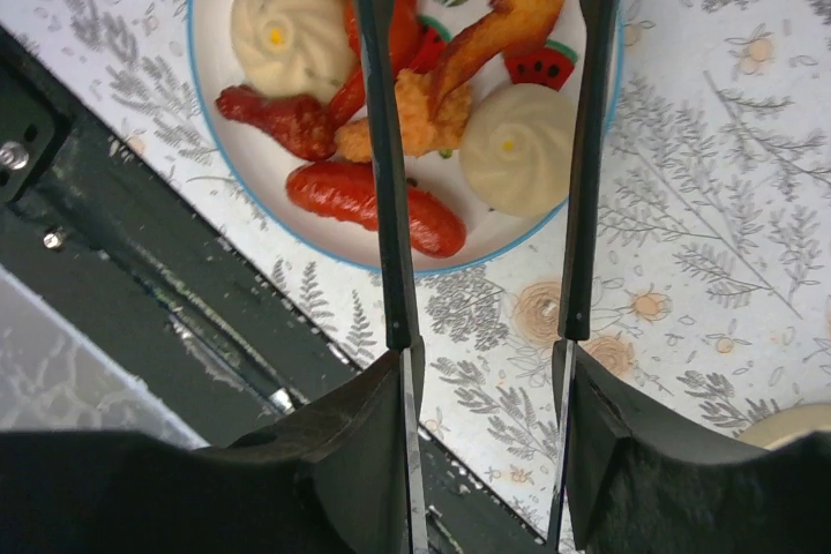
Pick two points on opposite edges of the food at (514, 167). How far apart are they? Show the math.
True span ≈ 5.6 cm
Opposite edges: (510, 214), (522, 84)
Span in pixels = √((522 - 510)² + (214 - 84)²) = 131 px
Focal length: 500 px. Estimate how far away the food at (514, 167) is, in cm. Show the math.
Depth = focal length × true span / span in pixels = 500 × 5.6 / 131 = 21.4 cm
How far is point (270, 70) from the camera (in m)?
0.22
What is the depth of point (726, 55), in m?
0.23
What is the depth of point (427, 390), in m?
0.30
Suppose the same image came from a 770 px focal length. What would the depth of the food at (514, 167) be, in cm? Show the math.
Depth = focal length × true span / span in pixels = 770 × 5.6 / 131 = 32.9 cm
